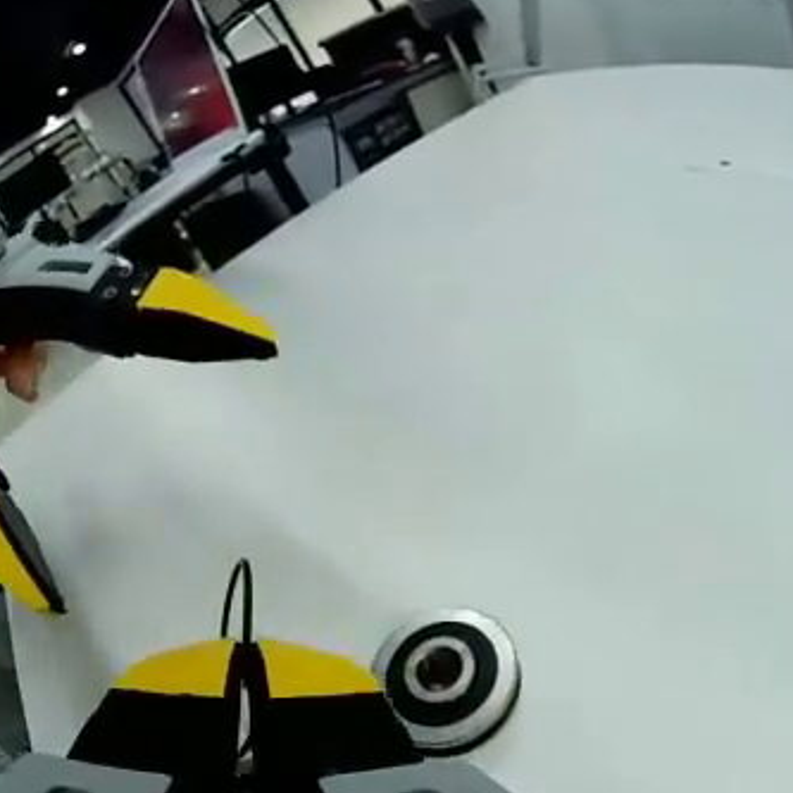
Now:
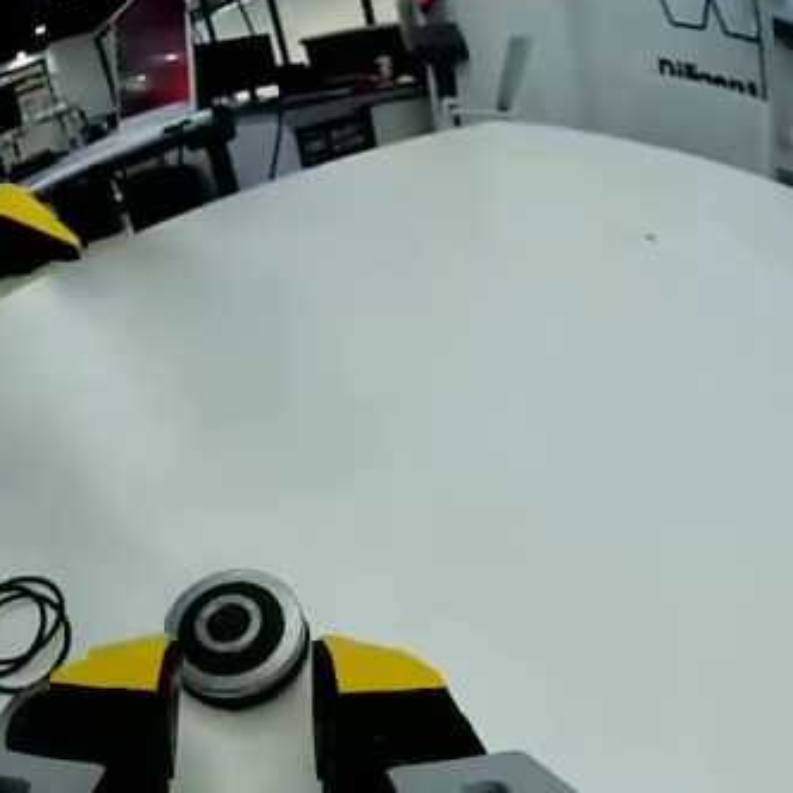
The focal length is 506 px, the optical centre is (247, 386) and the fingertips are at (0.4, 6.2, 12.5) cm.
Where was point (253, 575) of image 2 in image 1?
[456, 611]
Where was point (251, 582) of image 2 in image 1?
[455, 620]
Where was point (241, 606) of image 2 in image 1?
[450, 648]
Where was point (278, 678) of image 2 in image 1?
[495, 720]
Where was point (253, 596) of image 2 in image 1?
[461, 636]
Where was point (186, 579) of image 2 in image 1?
[387, 623]
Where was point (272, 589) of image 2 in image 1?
[479, 624]
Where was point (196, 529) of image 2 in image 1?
[381, 557]
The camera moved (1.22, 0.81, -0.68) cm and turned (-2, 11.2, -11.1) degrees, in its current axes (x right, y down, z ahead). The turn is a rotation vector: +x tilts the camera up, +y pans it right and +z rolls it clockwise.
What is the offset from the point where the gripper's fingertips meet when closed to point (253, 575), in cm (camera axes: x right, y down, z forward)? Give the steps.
Same point in image 1: (456, 611)
Lens distortion: too large to triangulate
Depth: about 14.2 cm
Right of the camera: about 0.2 cm
Down from the camera: about 5.6 cm
Offset = (right, down, depth) - fingertips = (0.2, 5.6, 14.2) - (0.4, 6.2, 12.5) = (-0.2, -0.6, 1.7) cm
Between the fingers? no
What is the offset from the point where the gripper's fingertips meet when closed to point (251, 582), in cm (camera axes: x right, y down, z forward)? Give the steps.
Same point in image 1: (455, 620)
Lens distortion: too large to triangulate
Depth: about 14.0 cm
Right of the camera: about 0.1 cm
Down from the camera: about 5.7 cm
Offset = (right, down, depth) - fingertips = (0.1, 5.7, 14.0) - (0.4, 6.2, 12.5) = (-0.3, -0.5, 1.5) cm
Between the fingers? maybe
